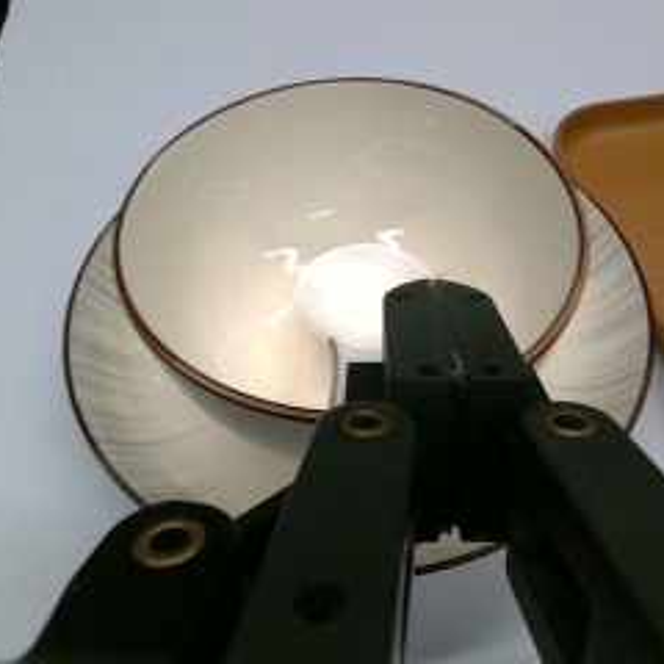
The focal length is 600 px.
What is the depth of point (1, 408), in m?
0.199
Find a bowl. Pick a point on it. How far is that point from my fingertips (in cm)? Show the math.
Where the fingertips would meet: pixel (446, 342), depth ≈ 11.2 cm
Bowl: pixel (361, 167), depth ≈ 19.1 cm
Forward = object depth − fingertip depth = 19.1 − 11.2 = 7.9 cm
Right of the fingertips ≈ -2.0 cm
Down from the fingertips ≈ -5.4 cm
Straight-line distance = √(forward² + right² + down²) = √(7.9² + (-2.0)² + (-5.4)²) = 9.8 cm
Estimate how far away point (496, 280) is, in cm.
17.6
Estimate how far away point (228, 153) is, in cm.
17.4
